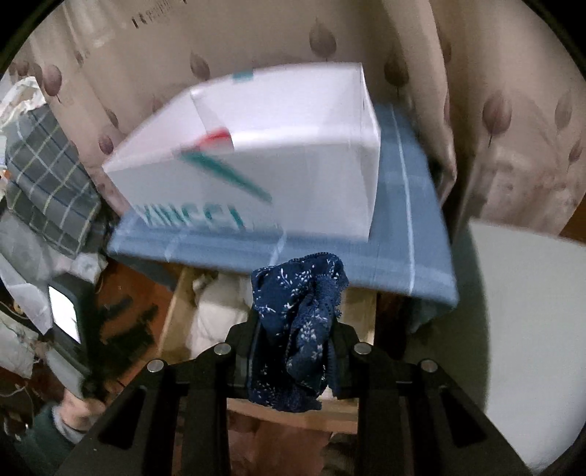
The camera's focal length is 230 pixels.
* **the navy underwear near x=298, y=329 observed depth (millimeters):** 90
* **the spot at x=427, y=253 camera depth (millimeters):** 189
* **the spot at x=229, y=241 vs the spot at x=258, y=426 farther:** spot at x=258, y=426
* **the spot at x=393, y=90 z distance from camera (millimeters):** 361
